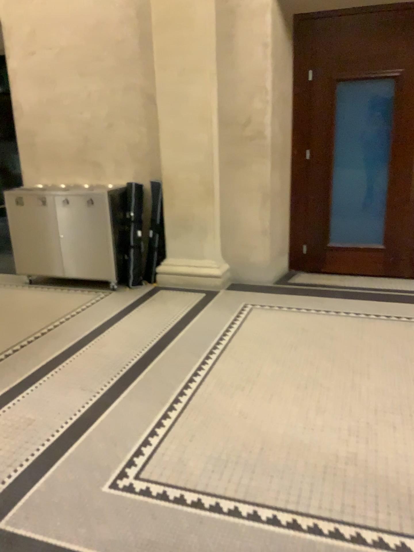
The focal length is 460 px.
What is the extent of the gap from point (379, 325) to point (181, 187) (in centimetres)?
223

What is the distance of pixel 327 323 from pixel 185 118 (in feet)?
7.50

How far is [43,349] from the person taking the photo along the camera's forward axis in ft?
11.2

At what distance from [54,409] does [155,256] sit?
2.50 m

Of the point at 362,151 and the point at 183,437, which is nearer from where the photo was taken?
the point at 183,437

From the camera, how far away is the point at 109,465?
215 centimetres

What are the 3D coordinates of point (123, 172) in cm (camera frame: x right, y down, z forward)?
(-90, -105, 499)

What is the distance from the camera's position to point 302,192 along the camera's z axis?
192 inches

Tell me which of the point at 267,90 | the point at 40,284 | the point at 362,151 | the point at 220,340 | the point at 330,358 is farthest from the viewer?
the point at 40,284

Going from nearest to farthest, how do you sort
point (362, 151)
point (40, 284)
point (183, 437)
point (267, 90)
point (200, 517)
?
point (200, 517) → point (183, 437) → point (267, 90) → point (362, 151) → point (40, 284)

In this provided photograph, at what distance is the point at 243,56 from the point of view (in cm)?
419

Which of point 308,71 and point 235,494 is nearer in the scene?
point 235,494

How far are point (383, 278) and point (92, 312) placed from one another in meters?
2.92

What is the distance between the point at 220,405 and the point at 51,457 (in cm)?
92

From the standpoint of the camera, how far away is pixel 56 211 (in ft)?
15.2

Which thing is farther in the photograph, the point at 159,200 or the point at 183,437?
the point at 159,200

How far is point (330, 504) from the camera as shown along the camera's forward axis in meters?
1.89

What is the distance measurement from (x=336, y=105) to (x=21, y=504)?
13.9 ft

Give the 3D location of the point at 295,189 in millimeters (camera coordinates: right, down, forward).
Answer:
(949, -852, 4910)

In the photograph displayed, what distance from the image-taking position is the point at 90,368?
308cm

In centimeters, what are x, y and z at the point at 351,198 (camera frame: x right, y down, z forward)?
(149, -73, 474)

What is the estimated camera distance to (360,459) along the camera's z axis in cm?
215

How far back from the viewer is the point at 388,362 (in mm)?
3047
